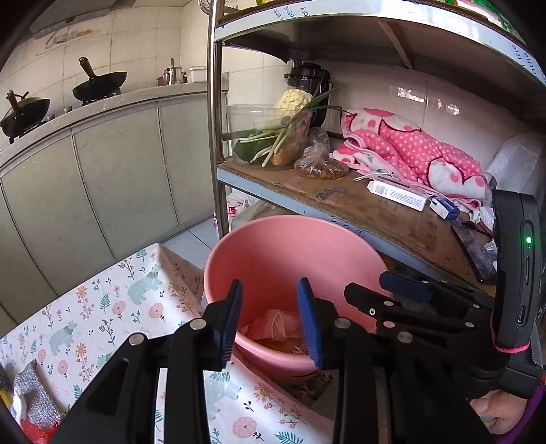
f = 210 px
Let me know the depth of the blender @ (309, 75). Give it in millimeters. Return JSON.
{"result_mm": 475}
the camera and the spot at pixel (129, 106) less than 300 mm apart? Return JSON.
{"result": false}
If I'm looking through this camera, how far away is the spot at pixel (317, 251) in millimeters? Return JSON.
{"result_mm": 343}
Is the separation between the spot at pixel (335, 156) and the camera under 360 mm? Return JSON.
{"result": false}
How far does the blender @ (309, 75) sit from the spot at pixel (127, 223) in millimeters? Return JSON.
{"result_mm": 937}
